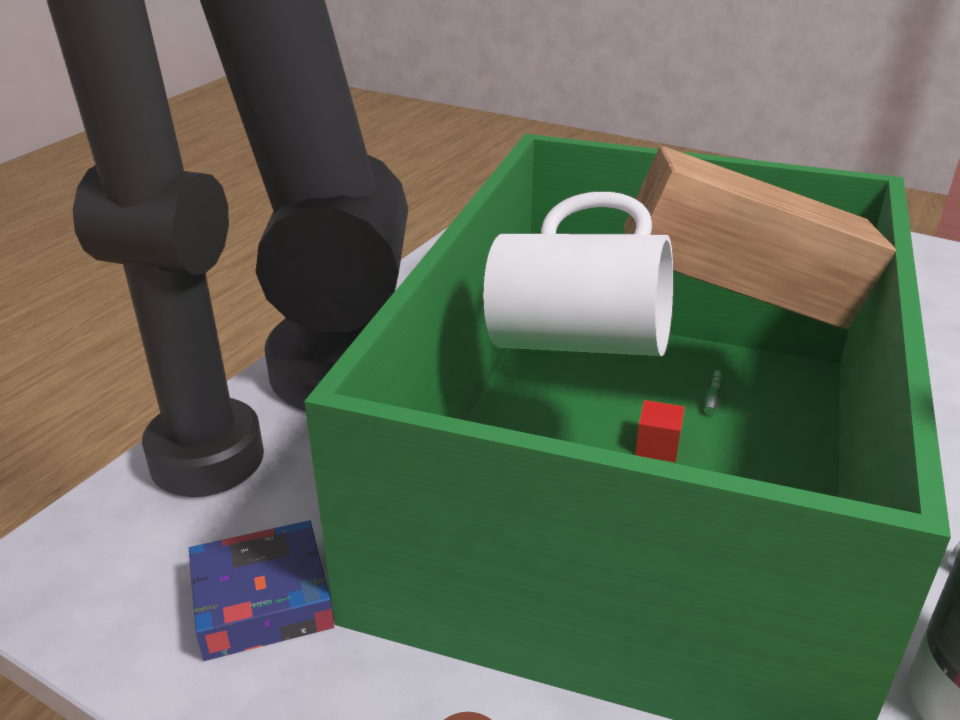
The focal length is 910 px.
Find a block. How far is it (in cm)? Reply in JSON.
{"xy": [659, 431], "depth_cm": 66.0}
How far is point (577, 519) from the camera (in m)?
0.440
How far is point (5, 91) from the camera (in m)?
2.854
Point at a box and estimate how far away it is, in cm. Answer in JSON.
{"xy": [258, 590], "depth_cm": 53.9}
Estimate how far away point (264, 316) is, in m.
2.126
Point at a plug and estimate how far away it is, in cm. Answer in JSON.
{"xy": [713, 395], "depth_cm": 71.9}
